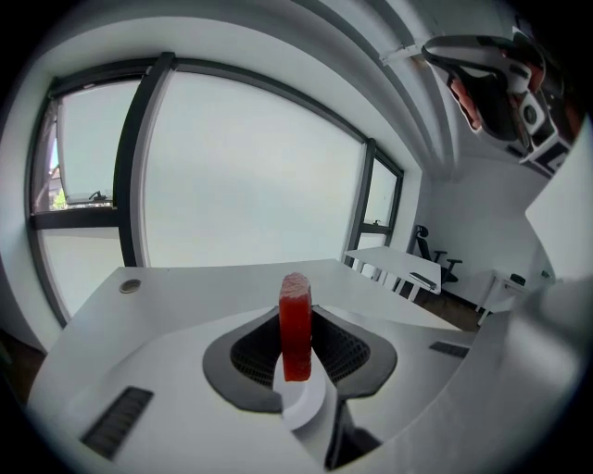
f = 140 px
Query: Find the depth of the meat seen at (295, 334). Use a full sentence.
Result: The distance from the camera to the meat seen at (295, 334) is 78 mm.
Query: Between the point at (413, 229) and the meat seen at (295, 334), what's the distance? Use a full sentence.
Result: A string stretched from the point at (413, 229) to the meat seen at (295, 334) would measure 2101 mm.
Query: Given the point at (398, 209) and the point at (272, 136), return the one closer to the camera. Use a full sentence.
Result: Of the point at (398, 209) and the point at (272, 136), the one in front from the camera's view is the point at (272, 136).
